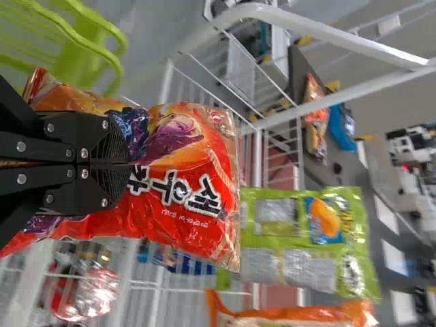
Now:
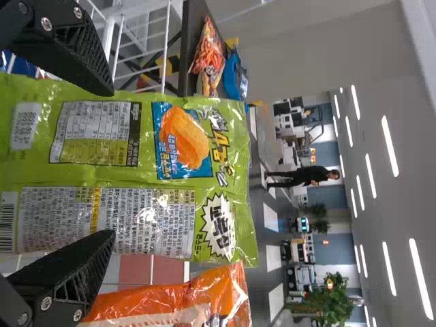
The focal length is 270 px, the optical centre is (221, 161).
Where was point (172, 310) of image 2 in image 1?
[330, 321]
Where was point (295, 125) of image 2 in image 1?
[416, 149]
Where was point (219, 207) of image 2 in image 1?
[350, 262]
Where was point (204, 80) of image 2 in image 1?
[312, 133]
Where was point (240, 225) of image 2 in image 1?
[366, 274]
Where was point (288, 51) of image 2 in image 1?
[396, 84]
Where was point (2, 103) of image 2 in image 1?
hidden
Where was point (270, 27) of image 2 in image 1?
[373, 65]
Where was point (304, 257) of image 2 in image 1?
out of view
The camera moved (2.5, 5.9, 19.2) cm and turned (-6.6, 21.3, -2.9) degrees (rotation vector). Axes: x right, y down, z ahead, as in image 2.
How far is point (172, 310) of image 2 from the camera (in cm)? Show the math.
In image 1: (330, 321)
Lens distortion: small
Without the rotation = (330, 321) rotated by (6.6, -21.3, 2.9) degrees = (215, 275)
Shift in x = 215 − 172 = 43 px
Pixels from centre = 215 − 221 = -6 px
Depth = (focal length × move right − pixels from centre × move ahead) ÷ shift = (270 × 2.5 − (-6) × 19.2) ÷ 43 = (675 − (-115.2)) ÷ 43 = 790.2 ÷ 43 = 18.4 cm
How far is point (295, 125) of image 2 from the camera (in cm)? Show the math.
In image 1: (416, 149)
Lens distortion: small
Without the rotation = (416, 149) rotated by (6.6, -21.3, 2.9) degrees = (293, 128)
Shift in y = 128 − 125 = 3 px, too small to triangulate
Depth by eye ≈ 739.1 cm
